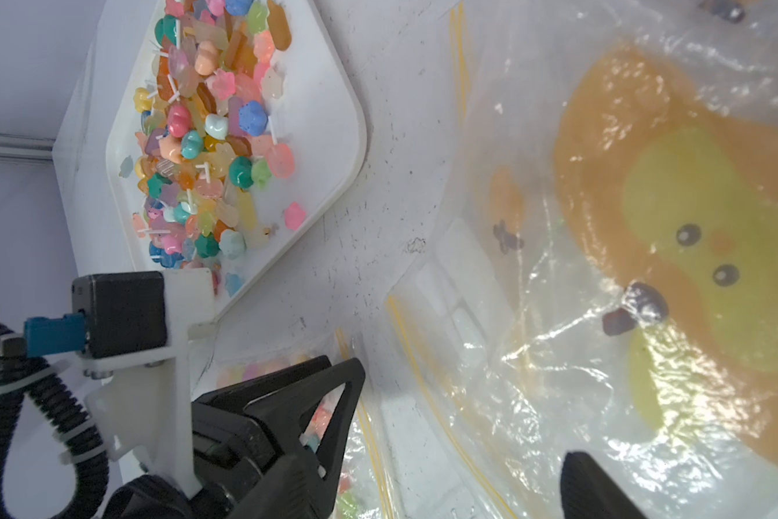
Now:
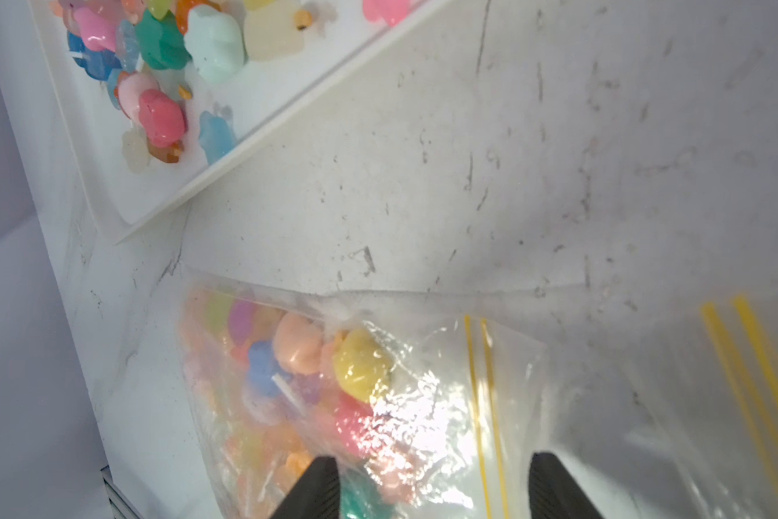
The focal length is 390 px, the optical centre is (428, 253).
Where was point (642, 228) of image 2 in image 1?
[372, 280]
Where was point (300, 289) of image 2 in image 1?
[277, 348]
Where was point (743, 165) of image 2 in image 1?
[385, 256]
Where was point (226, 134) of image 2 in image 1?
[238, 280]
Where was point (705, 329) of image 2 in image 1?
[392, 307]
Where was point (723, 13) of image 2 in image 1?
[371, 218]
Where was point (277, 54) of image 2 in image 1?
[258, 243]
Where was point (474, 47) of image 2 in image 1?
[322, 232]
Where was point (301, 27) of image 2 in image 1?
[266, 233]
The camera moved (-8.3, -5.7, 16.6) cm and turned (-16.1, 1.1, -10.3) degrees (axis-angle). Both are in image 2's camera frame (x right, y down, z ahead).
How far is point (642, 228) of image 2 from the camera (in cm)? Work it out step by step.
In image 1: (372, 280)
Lens distortion: small
Corrected for the turn = (372, 280) rotated by (16.1, -1.1, 10.3) degrees = (369, 158)
Parallax in x = 369 - 642 = -273 px
Pixels from centre = 369 - 428 = -59 px
Depth = (focal length * move right - pixels from centre * move ahead) / parallax = (390 * (-8.3) - (-59) * 16.6) / (-273) = (-3237 - (-979.4)) / (-273) = -2257.6 / (-273) = 8.3 cm
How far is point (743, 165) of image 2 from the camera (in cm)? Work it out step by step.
In image 1: (385, 256)
Lens distortion: small
Corrected for the turn = (385, 256) rotated by (16.1, -1.1, 10.3) degrees = (386, 135)
Parallax in x = 386 - 743 = -357 px
Pixels from centre = 386 - 428 = -42 px
Depth = (focal length * move right - pixels from centre * move ahead) / parallax = (390 * (-8.3) - (-42) * 16.6) / (-357) = (-3237 - (-697.2)) / (-357) = -2539.8 / (-357) = 7.1 cm
